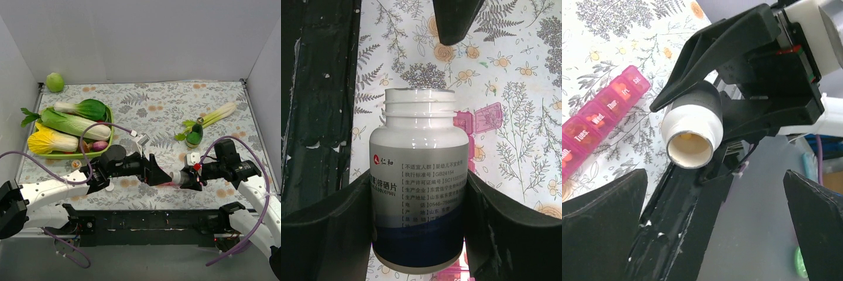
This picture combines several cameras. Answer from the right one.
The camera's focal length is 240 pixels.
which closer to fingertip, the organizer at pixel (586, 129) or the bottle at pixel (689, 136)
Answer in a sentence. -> The bottle — that one's closer.
